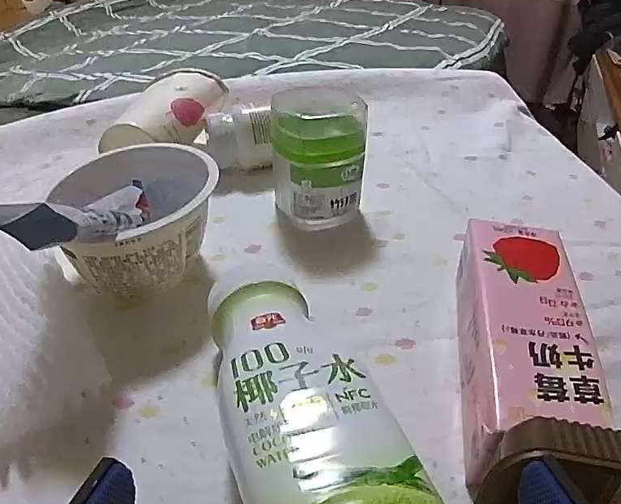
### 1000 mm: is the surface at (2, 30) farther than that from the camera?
Yes

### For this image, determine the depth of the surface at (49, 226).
16.6 cm, roughly.

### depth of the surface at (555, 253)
I'd estimate 21.8 cm.

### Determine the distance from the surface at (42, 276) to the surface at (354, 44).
Somewhere around 133.9 cm.

